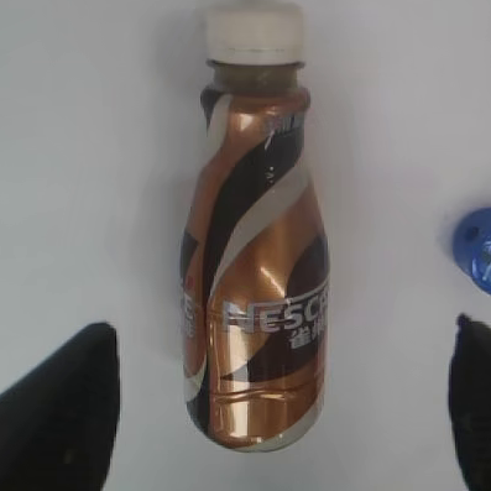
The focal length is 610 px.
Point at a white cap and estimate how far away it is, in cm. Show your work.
Position in the image: (254, 34)
Edge pixels: (207, 34), (303, 34)
Apparent size = 303 - 207 = 96 px
Actual size: about 3.0 cm
Distance from the camera = focal length * actual size / apparent size = 610 * 3.0 / 96 = 19.1 cm
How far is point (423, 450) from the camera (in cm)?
32.8
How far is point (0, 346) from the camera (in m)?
0.26
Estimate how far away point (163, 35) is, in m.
0.22
